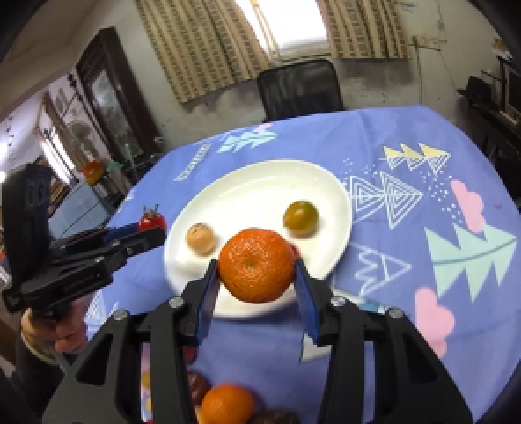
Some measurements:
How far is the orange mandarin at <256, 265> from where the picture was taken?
100 mm
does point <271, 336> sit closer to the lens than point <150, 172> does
yes
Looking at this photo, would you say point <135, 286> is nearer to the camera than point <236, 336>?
no
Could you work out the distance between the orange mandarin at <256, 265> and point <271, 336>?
119 mm
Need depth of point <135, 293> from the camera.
264 mm
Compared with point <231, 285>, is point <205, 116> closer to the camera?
no
